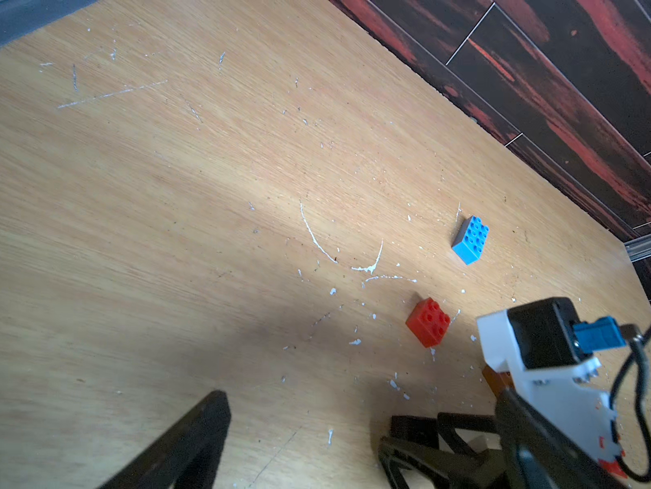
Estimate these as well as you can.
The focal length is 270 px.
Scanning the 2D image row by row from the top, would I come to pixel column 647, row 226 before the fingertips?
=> Yes
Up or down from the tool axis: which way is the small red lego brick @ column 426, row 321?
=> Down
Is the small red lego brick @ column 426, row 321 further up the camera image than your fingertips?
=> Yes
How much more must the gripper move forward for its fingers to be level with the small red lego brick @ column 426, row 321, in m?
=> 0.141m
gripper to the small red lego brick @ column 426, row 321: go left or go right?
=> Right
